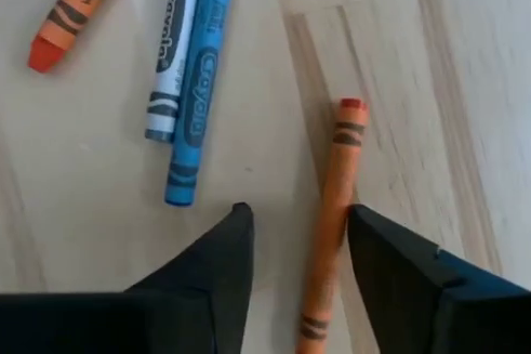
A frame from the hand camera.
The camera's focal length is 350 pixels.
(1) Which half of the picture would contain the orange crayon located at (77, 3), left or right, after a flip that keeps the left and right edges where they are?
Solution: left
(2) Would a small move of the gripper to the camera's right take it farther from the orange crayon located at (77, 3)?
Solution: yes
